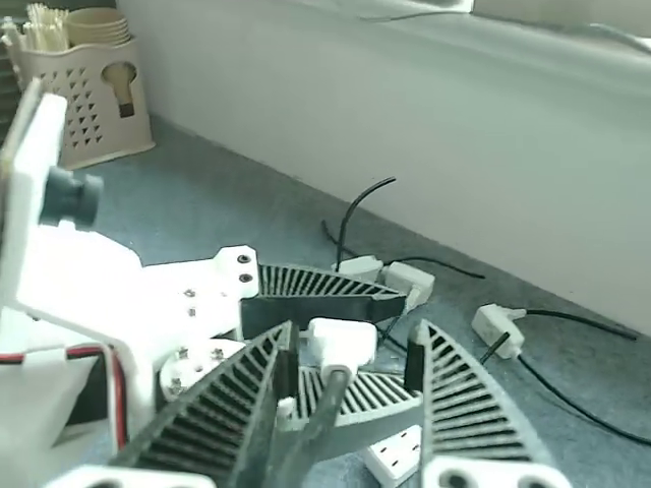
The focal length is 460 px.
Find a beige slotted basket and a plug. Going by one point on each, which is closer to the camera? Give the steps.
Beige slotted basket: pixel (92, 97), depth ~ 60.5 cm
Plug: pixel (341, 341), depth ~ 16.2 cm
Depths: 16.2 < 60.5
Closer to the camera: plug
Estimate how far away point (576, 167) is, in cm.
46.2
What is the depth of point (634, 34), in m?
0.37
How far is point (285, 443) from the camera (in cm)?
13.2
